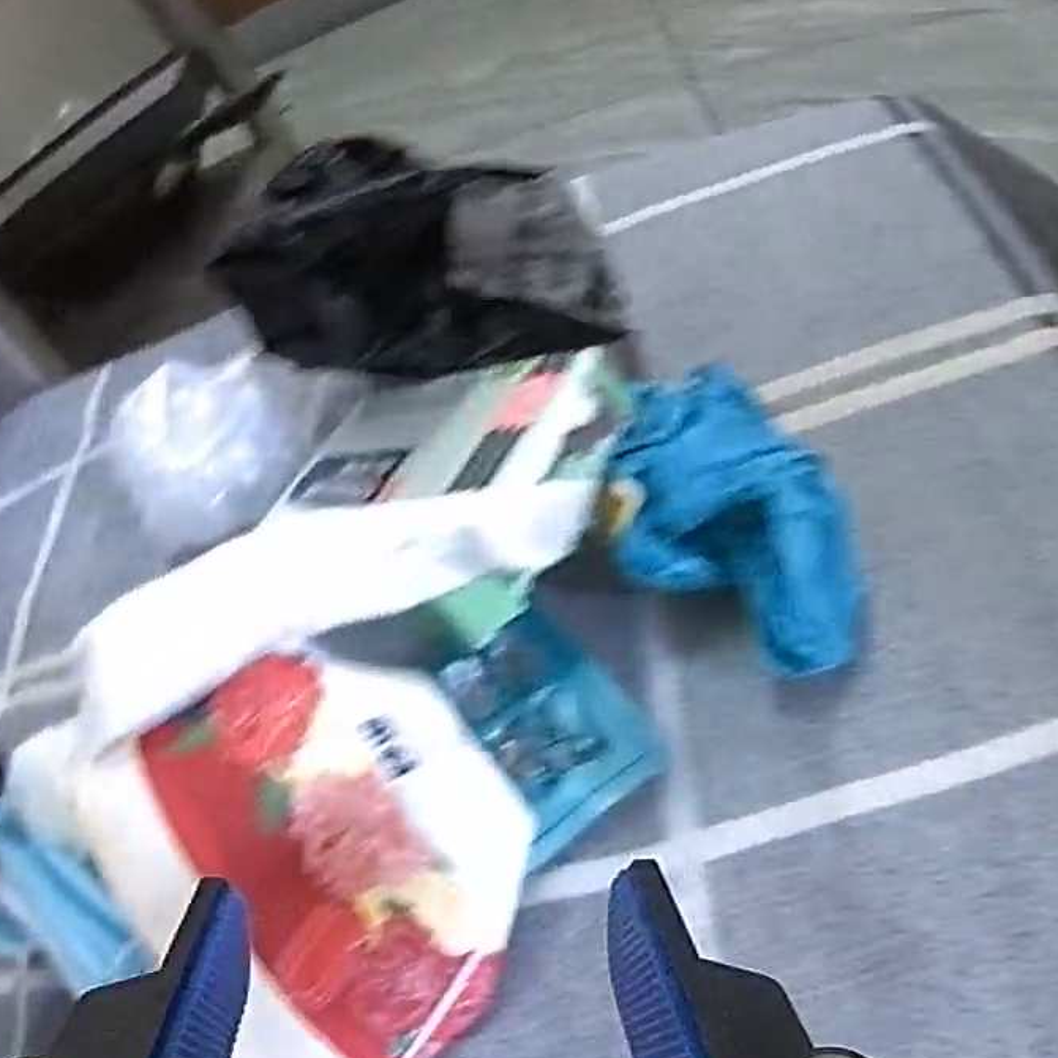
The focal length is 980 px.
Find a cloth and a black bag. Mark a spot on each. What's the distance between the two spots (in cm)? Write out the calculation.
Cloth: pixel (742, 509), depth ≈ 21.0 cm
Black bag: pixel (373, 259), depth ≈ 25.9 cm
Difference in the image plane ≈ 11.7 cm
Depth difference = 25.9 − 21.0 = 4.9 cm
Total distance = √(difference in the image plane² + depth difference²) = √(11.7² + 4.9²) = 12.7 cm
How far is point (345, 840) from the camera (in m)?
0.191
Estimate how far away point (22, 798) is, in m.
0.245
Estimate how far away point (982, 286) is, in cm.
24.3
